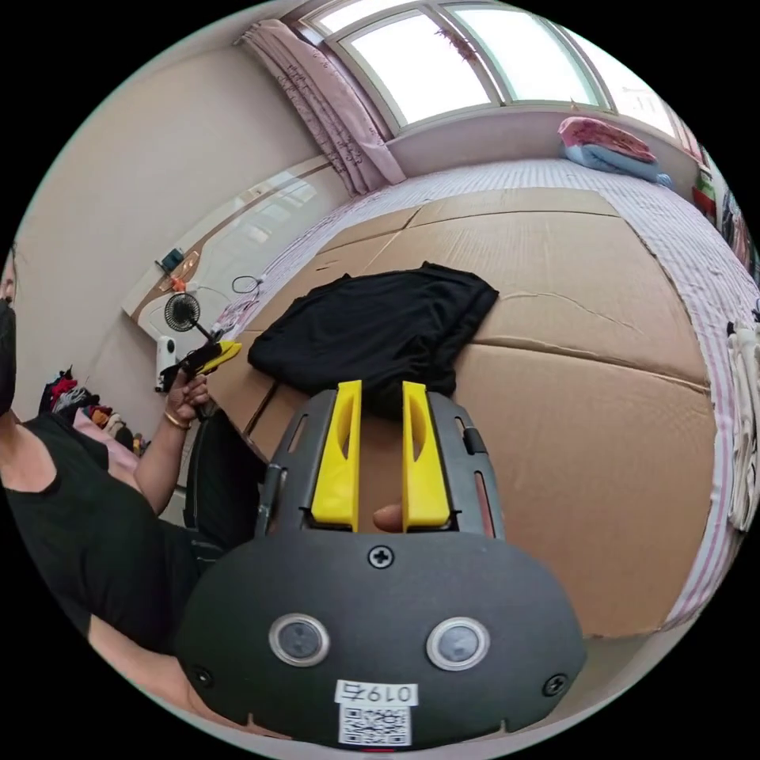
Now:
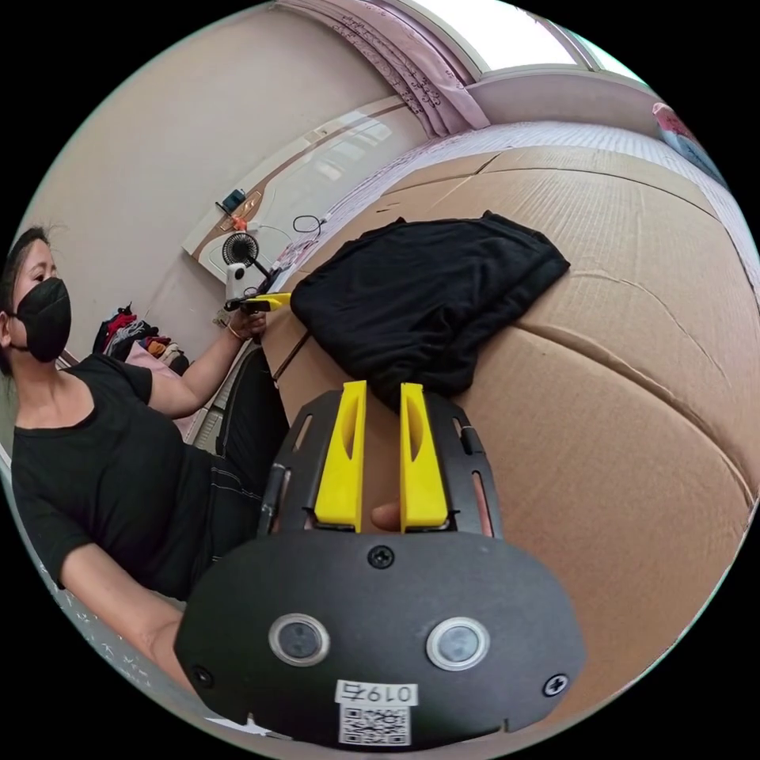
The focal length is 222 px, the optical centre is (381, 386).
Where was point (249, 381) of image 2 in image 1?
[210, 449]
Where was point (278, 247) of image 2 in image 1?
[217, 309]
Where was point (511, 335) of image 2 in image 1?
[470, 349]
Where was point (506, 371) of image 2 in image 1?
[475, 374]
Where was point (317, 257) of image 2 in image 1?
[264, 316]
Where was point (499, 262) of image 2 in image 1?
[448, 300]
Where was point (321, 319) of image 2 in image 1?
[294, 366]
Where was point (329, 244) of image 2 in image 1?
[273, 302]
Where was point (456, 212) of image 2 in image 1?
[396, 265]
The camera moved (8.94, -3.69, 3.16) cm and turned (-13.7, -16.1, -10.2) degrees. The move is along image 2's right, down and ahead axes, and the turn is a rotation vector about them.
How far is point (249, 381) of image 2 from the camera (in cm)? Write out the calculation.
Match in image 1: (210, 449)
Lens distortion: too large to triangulate
Depth ≈ 75.0 cm
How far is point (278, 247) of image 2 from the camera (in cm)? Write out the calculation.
Match in image 1: (217, 309)
Lens distortion: too large to triangulate
Depth ≈ 144.7 cm
